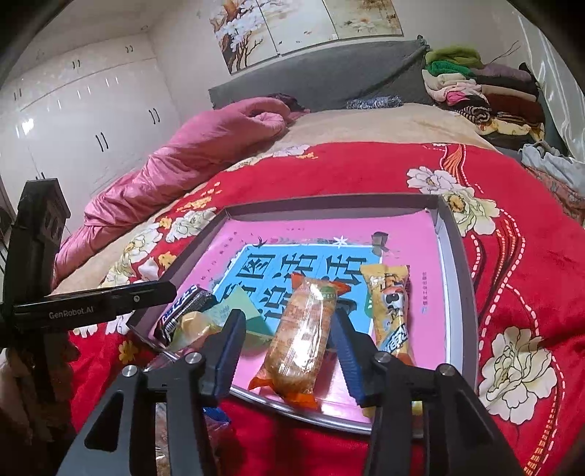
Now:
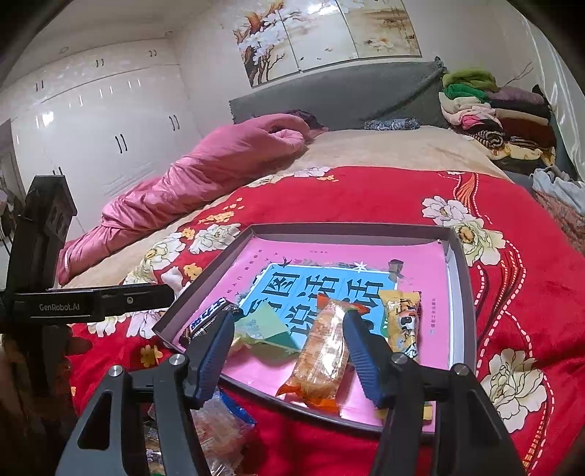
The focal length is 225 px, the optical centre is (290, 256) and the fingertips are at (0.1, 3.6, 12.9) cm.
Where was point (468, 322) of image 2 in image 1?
[465, 298]
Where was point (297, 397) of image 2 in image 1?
[272, 391]
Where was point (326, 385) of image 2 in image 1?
[301, 377]
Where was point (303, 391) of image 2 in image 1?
[275, 385]
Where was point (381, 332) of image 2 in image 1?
[365, 314]
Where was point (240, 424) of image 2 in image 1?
[209, 423]
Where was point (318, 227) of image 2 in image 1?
[295, 203]
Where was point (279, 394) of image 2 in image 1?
[252, 387]
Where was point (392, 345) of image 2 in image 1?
[378, 328]
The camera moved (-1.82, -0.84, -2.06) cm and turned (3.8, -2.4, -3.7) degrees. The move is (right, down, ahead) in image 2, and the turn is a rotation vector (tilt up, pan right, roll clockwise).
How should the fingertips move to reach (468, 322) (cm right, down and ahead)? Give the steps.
In image 1: (465, 298)
Lens distortion: too large to triangulate
Depth by eye ≈ 13.4 cm
Right of the camera ≈ 14.4 cm
Down from the camera ≈ 5.3 cm
From the fingertips = (right, down, depth) - fingertips = (14.4, 5.3, 13.4) - (0.1, 3.6, 12.9) = (14.3, 1.7, 0.5) cm
If I closed now, would that point be between the fingertips? no
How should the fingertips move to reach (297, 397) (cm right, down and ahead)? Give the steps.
In image 1: (272, 391)
Lens distortion: too large to triangulate
Depth by eye ≈ 13.7 cm
Right of the camera ≈ 0.5 cm
Down from the camera ≈ 10.0 cm
From the fingertips = (right, down, depth) - fingertips = (0.5, 10.0, 13.7) - (0.1, 3.6, 12.9) = (0.4, 6.4, 0.8) cm
If I closed now, would that point be between the fingertips? no
